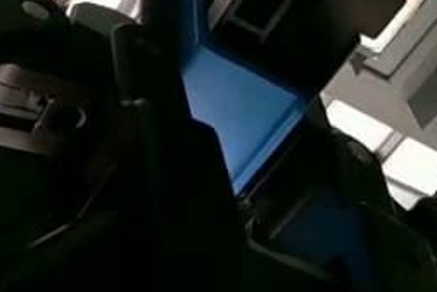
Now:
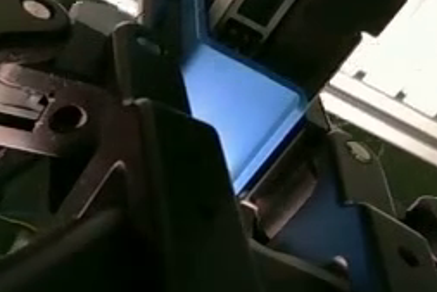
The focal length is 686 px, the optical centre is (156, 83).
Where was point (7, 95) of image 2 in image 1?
moved
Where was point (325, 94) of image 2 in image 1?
out of view
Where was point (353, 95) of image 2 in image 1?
out of view
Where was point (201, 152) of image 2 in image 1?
on the gripper
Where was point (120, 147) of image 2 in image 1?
on the gripper
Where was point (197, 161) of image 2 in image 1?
on the gripper
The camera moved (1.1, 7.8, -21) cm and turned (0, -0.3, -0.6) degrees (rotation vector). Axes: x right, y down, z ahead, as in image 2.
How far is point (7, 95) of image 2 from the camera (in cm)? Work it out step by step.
In image 1: it moved, so can't triangulate
Depth by eye ≈ 10.7 cm
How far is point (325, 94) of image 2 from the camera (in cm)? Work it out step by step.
In image 1: out of view, so can't triangulate
Depth by eye ≈ 54.7 cm
